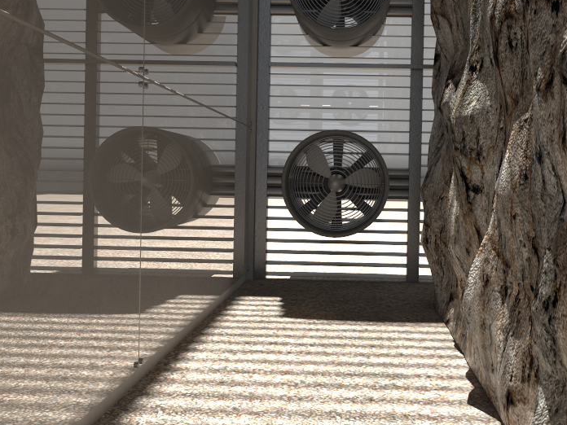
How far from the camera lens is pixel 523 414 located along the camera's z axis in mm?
4582

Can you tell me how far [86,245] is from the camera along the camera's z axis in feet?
15.9

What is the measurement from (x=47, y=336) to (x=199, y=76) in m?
4.40

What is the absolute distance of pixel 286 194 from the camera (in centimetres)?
1078

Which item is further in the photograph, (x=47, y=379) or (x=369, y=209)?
(x=369, y=209)

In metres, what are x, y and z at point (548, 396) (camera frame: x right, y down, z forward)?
(1.53, 1.07, 4.12)

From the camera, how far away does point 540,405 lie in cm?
416

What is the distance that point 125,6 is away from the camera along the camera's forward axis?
17.9ft

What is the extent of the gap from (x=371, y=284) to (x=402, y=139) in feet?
8.12

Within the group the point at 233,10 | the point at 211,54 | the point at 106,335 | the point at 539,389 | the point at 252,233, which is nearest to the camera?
the point at 539,389

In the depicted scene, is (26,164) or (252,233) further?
(252,233)

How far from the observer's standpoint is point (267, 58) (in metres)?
12.0

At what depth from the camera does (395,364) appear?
677cm

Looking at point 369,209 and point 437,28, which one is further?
point 369,209

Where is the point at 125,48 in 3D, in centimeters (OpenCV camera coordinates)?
(-119, -124, 549)

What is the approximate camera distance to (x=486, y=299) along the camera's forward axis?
5395 millimetres

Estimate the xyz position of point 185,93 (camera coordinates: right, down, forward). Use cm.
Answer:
(-100, -122, 742)

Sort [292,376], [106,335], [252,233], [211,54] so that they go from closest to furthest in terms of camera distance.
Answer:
1. [106,335]
2. [292,376]
3. [211,54]
4. [252,233]

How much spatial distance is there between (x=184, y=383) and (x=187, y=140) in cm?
260

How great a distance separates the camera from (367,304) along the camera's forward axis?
992 centimetres

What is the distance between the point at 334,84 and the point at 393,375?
22.1 feet

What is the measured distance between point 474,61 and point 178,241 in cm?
335

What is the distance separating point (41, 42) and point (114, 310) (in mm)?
2165
